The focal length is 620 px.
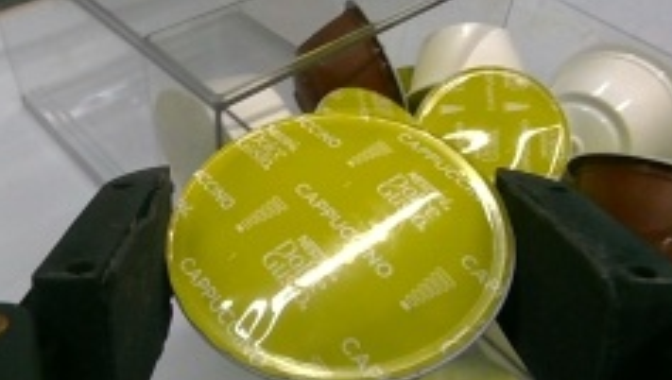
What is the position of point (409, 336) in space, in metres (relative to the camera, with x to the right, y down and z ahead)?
(0.009, 0.019, 0.082)

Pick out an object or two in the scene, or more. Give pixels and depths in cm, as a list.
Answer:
- yellow-lidded cappuccino capsule (341, 250): 8.9 cm

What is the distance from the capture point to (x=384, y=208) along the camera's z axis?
9.5 cm

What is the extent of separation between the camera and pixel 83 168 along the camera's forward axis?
0.357m

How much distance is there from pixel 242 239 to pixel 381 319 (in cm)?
2.3

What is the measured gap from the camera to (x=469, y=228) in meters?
0.093

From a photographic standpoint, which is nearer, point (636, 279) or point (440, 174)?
point (636, 279)

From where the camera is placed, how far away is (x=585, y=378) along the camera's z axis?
2.98 inches

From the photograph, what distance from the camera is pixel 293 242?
90mm

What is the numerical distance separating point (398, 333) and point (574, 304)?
2.2 centimetres

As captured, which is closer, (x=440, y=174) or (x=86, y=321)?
(x=86, y=321)

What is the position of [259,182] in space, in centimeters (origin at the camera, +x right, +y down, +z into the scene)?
(-1.2, -0.1, 9.7)

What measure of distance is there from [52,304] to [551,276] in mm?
62

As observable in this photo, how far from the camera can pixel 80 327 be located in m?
0.066

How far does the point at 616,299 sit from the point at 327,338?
3.4cm

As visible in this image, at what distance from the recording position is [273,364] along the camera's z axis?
79 millimetres

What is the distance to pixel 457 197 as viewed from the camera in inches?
3.79
